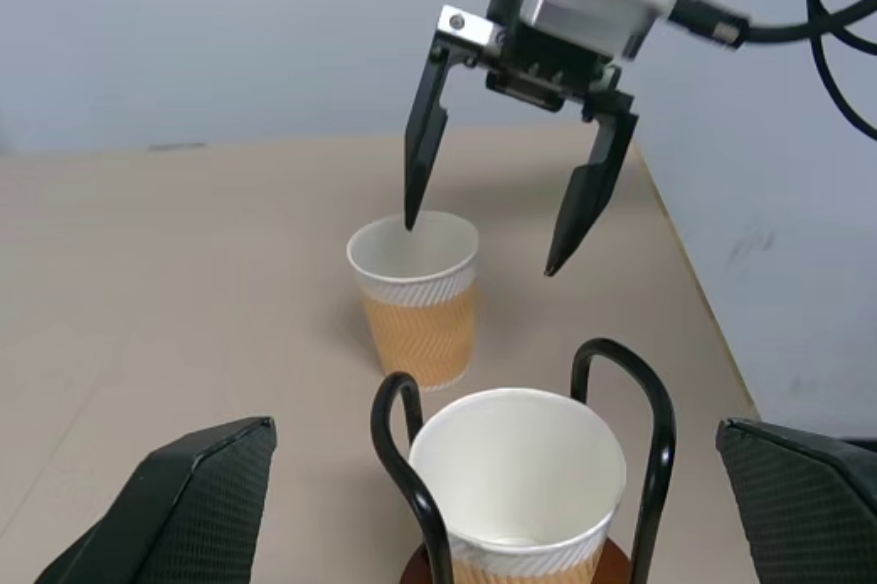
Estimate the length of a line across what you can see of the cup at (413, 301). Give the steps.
Real span ≈ 5.8 cm
Edges: (362, 301), (473, 301)
Span in pixels = 473 - 362 = 111 px
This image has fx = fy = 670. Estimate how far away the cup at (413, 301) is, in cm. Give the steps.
Distance from the camera = focal length × real span / span in pixels = 670 × 5.8 / 111 = 35.0 cm
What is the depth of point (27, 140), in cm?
81.1
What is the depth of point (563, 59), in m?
0.257
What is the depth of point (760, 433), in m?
0.093
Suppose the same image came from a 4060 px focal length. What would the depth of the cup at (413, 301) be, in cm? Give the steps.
Distance from the camera = focal length × real span / span in pixels = 4060 × 5.8 / 111 = 212.1 cm
